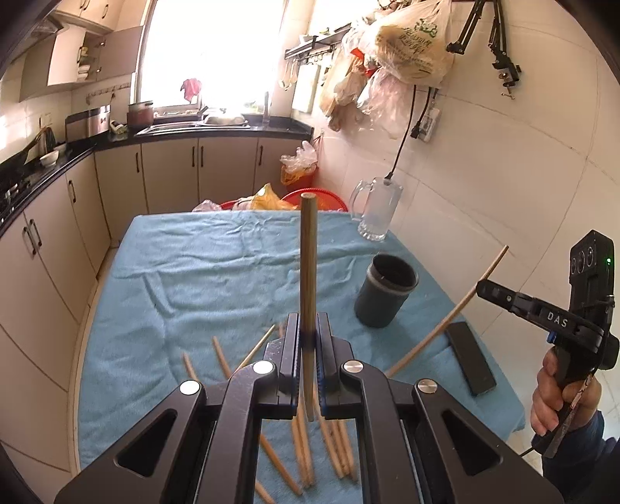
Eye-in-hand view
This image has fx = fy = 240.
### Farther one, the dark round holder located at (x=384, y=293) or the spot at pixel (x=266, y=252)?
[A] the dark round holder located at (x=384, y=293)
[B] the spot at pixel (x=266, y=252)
B

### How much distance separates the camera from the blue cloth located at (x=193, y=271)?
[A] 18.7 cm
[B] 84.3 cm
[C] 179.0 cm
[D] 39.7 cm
D

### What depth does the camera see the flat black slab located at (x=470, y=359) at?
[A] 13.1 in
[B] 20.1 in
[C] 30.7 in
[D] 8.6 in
A

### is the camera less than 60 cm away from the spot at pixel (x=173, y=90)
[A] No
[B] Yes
A

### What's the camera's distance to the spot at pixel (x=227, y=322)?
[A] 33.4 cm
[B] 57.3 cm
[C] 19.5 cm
A

